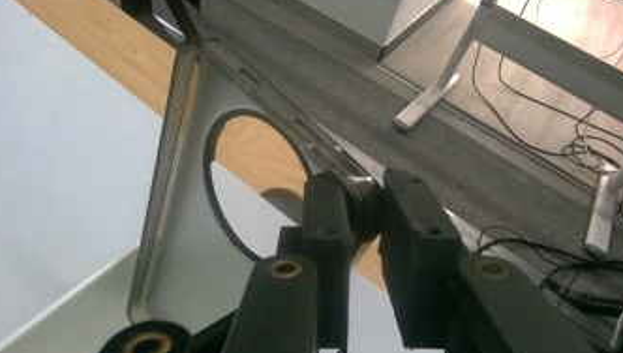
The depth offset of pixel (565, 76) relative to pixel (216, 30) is -0.22 metres.
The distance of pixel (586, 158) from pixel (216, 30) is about 1.55 metres.
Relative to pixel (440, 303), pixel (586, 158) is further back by 1.52 metres.
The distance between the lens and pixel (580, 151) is 1.63 metres.
